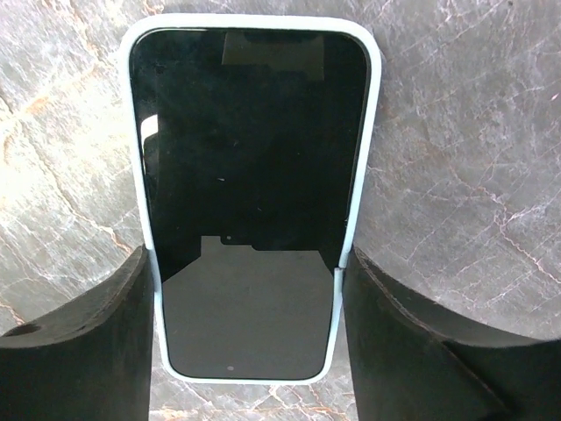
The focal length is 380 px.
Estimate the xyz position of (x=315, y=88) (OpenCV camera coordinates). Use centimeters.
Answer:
(1.1, -3.8, 11.7)

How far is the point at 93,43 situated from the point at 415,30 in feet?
0.323

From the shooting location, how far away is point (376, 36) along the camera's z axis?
0.380 ft

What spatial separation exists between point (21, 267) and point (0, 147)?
0.053m

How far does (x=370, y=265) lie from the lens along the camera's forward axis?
12.2 cm

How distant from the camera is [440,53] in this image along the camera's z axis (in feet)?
0.391

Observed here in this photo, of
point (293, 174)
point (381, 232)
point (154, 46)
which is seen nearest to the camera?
point (154, 46)

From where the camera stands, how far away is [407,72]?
0.121 meters

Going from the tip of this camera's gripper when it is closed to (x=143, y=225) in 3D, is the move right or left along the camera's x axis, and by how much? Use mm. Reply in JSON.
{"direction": "left", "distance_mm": 41}

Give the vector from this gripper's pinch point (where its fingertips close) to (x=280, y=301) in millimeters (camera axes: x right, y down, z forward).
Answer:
(10, 19, 6)

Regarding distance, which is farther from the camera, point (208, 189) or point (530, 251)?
point (530, 251)

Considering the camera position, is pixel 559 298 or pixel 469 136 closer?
pixel 469 136

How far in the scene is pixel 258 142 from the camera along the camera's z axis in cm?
12.4

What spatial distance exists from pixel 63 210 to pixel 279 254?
3.32 inches

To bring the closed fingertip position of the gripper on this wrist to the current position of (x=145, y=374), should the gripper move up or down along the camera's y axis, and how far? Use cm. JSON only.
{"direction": "down", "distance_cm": 3.1}

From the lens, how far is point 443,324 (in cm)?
7.7

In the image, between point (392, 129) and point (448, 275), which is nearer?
point (392, 129)

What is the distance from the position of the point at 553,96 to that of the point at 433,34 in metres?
0.047

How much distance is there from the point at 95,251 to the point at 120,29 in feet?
0.280

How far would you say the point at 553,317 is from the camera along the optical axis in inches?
7.00

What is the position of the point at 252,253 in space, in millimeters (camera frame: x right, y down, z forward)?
(-11, 16, 144)

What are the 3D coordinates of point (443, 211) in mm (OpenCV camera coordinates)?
(62, 1, 147)

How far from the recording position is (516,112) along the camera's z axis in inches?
5.10

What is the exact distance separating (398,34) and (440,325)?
0.282 ft

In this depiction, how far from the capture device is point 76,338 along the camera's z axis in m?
0.066

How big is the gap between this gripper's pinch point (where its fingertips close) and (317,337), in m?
0.049

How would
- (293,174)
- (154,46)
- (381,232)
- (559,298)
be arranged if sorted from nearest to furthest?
(154,46)
(293,174)
(381,232)
(559,298)
